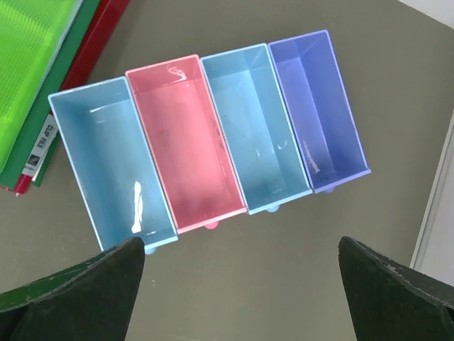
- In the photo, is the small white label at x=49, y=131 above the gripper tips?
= yes
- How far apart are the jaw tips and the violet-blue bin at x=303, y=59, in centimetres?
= 34.4
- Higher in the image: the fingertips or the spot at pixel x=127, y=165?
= the spot at pixel x=127, y=165
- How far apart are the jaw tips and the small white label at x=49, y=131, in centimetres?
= 31.5
